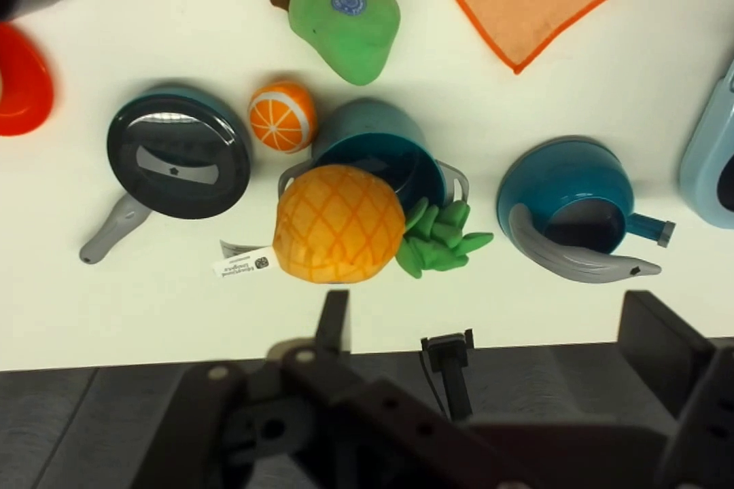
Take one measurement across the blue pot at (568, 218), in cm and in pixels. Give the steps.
Real size ~ 14.2 cm
Opposite edges: (525, 155), (630, 277)
Apparent size = sqrt((630 - 525)**2 + (277 - 155)**2) = 161 px
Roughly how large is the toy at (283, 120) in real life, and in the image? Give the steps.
Real size ~ 5.4 cm
Opposite edges: (274, 83), (291, 152)
Apparent size = sqrt((291 - 274)**2 + (152 - 83)**2) = 71 px
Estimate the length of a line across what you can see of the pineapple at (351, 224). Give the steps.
Real size ~ 8.8 cm
Opposite edges: (276, 224), (404, 224)
Apparent size = 404 - 276 = 128 px
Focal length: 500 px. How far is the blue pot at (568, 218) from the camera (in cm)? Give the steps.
Depth = focal length * real size / apparent size = 500 * 14.2 / 161 = 44.1 cm
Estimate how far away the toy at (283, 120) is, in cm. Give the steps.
Depth = focal length * real size / apparent size = 500 * 5.4 / 71 = 38.0 cm
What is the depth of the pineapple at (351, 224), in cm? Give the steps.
Depth = focal length * real size / apparent size = 500 * 8.8 / 128 = 34.4 cm
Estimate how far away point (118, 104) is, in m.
0.407
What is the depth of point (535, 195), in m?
0.441
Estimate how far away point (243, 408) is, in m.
0.107
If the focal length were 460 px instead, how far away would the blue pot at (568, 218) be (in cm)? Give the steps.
Depth = focal length * real size / apparent size = 460 * 14.2 / 161 = 40.6 cm
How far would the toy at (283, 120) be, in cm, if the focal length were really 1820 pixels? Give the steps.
Depth = focal length * real size / apparent size = 1820 * 5.4 / 71 = 138.4 cm
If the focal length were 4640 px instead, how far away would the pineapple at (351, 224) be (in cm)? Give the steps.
Depth = focal length * real size / apparent size = 4640 * 8.8 / 128 = 319.0 cm
